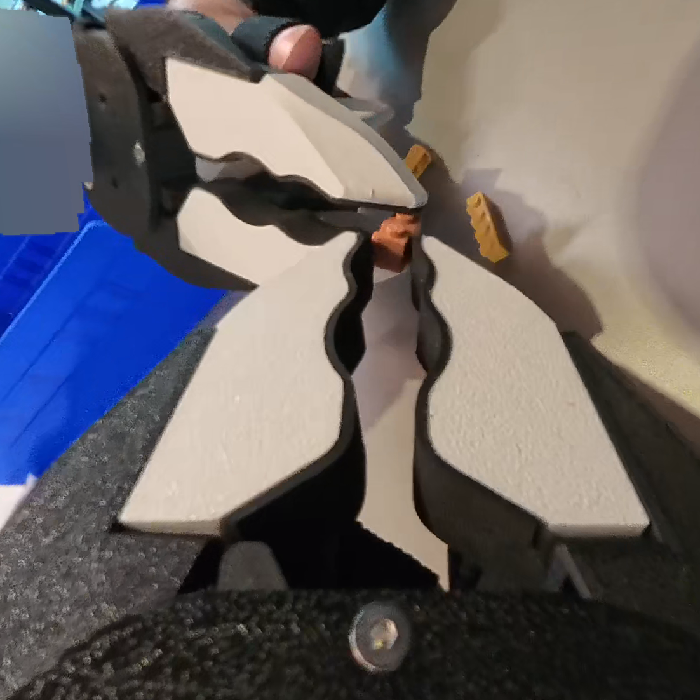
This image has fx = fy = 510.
How far from the camera would you say the spot at (4, 514) is? A rough figure will do. Don't use digits. Five hundred nine millimetres.
Estimate the distance between the camera and the spot at (603, 535). A rough figure will do. Don't use digits. Sixty-three millimetres.
91 millimetres — is the spot at (209, 145) closer than that to the camera? No.
For the spot at (42, 371) and the spot at (206, 438), whose distance to the camera is larger? The spot at (42, 371).
